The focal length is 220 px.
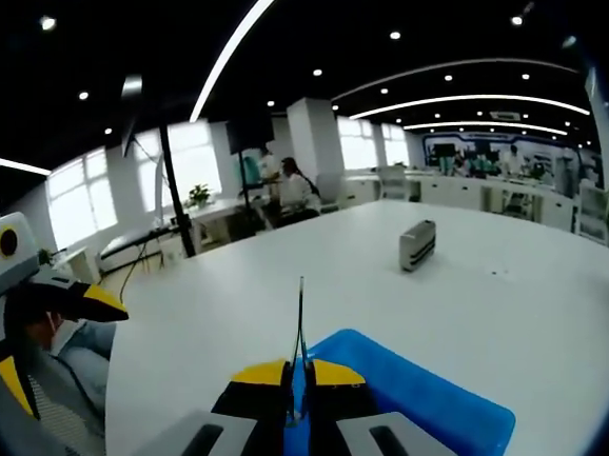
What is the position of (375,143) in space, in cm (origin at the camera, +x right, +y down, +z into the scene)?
(195.6, -236.3, 564.4)

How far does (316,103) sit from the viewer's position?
376.6cm

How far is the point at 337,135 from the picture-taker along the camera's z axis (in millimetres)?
4133

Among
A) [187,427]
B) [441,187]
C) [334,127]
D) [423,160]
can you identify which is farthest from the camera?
[423,160]

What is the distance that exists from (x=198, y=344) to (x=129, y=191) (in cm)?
430.9

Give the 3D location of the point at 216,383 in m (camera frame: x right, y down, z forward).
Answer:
(-0.091, 0.159, 0.175)

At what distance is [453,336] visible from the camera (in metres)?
0.19

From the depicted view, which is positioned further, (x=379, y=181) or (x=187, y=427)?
(x=379, y=181)

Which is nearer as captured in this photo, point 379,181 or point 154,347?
point 154,347

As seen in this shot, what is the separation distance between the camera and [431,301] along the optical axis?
264 millimetres

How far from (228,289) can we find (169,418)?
27.6cm

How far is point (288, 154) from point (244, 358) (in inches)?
188.15

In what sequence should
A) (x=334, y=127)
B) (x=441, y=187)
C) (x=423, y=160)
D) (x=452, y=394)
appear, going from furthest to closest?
(x=423, y=160), (x=334, y=127), (x=441, y=187), (x=452, y=394)

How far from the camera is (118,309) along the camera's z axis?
0.399ft

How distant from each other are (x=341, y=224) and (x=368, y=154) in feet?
17.71

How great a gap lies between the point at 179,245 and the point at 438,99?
518.6 cm

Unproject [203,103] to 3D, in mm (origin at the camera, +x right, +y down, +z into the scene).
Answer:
(-1644, -2150, 3058)

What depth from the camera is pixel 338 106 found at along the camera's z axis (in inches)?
184.39

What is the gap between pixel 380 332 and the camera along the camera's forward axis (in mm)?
229

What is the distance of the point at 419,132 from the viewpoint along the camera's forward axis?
18.404 feet

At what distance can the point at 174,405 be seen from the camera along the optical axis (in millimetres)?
139

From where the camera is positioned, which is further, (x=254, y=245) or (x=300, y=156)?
(x=300, y=156)

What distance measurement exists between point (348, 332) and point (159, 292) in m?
0.43
